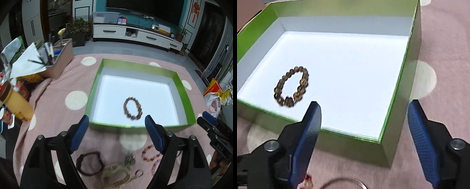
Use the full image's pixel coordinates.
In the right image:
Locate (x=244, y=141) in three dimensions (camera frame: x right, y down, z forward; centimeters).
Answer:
(-15.2, 7.3, 26.0)

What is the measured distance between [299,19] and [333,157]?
0.846 feet

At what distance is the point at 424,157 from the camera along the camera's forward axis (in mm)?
89

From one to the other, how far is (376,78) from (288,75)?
0.138 metres

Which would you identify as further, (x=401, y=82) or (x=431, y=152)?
(x=401, y=82)

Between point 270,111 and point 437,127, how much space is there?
0.148 meters

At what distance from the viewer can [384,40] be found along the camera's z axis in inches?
12.25

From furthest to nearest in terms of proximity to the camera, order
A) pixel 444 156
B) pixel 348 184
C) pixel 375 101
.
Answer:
pixel 375 101 → pixel 348 184 → pixel 444 156

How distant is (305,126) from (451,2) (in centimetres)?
36.9

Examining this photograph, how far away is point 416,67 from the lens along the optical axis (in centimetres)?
26.8

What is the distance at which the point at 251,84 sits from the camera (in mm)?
327

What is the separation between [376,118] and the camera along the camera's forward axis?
0.237 metres

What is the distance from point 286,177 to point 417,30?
0.226m

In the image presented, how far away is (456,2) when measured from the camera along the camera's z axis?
33.2 centimetres

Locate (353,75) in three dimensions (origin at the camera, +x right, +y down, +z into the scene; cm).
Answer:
(0.0, -2.7, 28.6)

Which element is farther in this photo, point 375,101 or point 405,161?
point 375,101

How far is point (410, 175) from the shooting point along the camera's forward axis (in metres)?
0.191

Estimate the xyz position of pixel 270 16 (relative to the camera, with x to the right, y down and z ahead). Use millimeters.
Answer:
(-162, -143, 352)

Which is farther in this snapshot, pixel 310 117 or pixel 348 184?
pixel 348 184

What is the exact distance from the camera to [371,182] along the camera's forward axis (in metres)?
0.197

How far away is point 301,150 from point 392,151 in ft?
0.394

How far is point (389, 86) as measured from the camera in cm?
25.9

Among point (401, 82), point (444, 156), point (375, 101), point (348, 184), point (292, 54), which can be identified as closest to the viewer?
point (444, 156)
